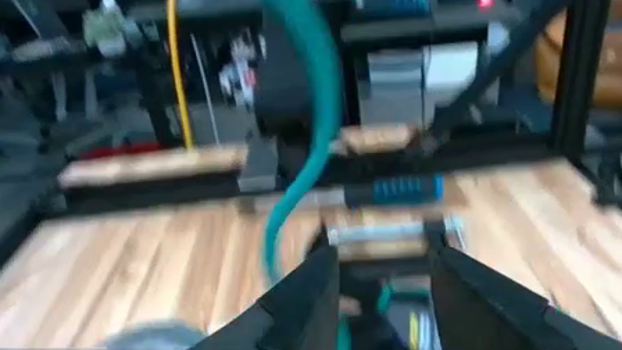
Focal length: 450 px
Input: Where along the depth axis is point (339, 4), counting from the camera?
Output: approximately 0.92m
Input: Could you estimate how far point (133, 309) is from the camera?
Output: approximately 0.46m
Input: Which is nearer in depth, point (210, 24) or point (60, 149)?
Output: point (210, 24)
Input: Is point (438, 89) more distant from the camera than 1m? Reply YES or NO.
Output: YES
